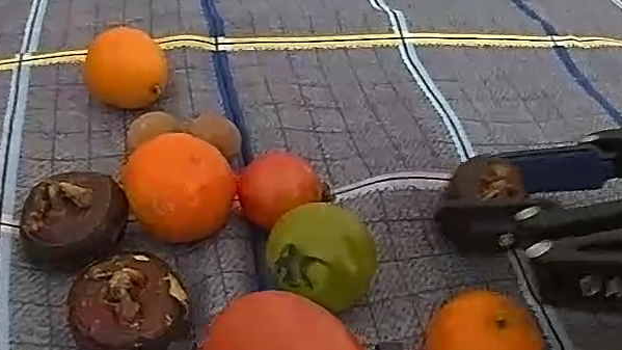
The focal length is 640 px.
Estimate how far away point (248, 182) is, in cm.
23.1
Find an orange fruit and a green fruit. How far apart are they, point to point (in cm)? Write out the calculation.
Orange fruit: at (485, 348), depth ~ 18.7 cm
Green fruit: at (323, 254), depth ~ 20.4 cm
Difference across the image ~ 5.7 cm
Depth difference = 20.4 - 18.7 = 1.7 cm
Straight-line distance = sqrt(difference across the image**2 + depth difference**2) = sqrt(5.7**2 + 1.7**2) = 5.9 cm
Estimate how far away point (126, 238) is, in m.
0.24
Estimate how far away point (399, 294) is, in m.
0.23
